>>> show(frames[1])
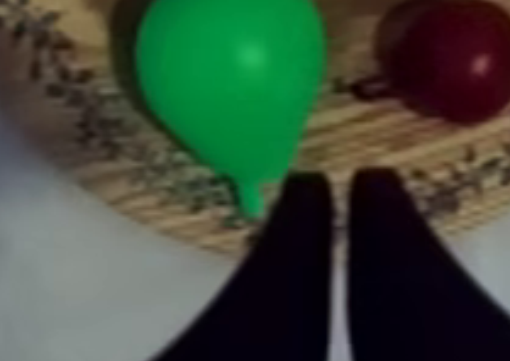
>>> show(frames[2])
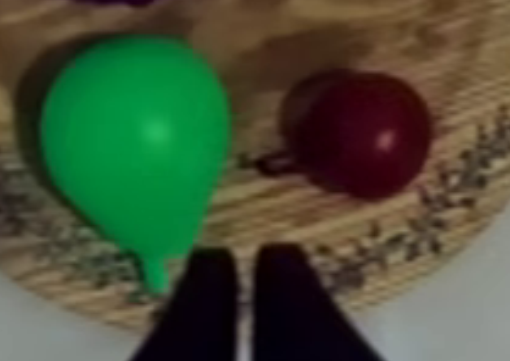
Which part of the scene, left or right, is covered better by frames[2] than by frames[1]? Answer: right
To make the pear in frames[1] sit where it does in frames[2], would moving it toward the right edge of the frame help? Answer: no
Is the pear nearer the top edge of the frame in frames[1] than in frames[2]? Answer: yes
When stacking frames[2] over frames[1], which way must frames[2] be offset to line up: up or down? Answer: up
